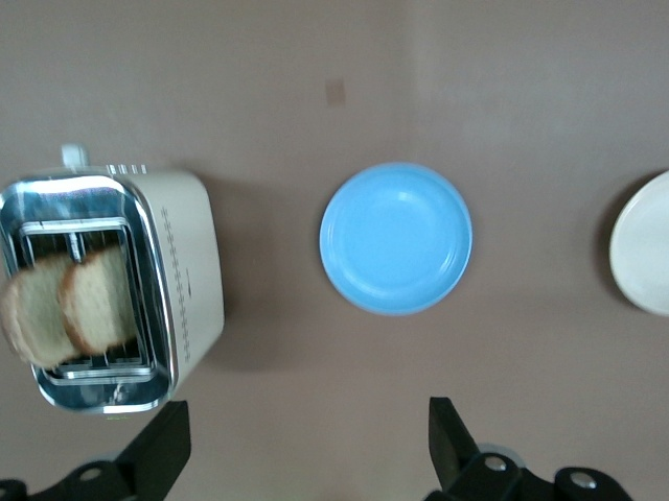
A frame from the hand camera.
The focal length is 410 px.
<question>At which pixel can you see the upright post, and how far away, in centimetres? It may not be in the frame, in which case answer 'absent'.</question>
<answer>absent</answer>
<question>Grasp planning: width of the empty blue plate, in centimetres? Round it. Just the number. It may not be in the frame, in which case answer 'absent'.</question>
<answer>20</answer>
